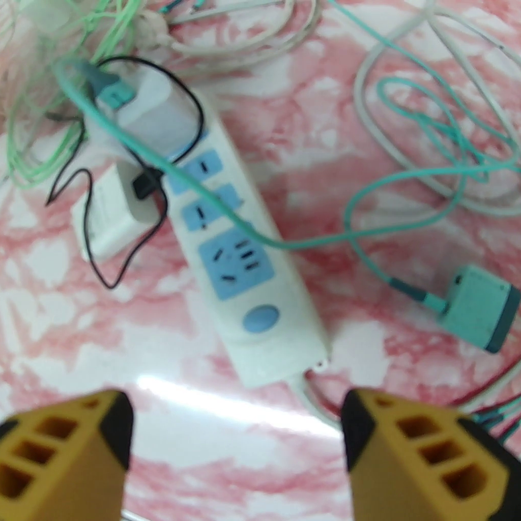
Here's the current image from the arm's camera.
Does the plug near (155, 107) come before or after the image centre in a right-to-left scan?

after

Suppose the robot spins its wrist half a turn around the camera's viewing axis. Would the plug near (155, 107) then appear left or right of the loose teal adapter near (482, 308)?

right

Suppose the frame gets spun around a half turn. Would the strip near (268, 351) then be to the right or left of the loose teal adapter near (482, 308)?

right

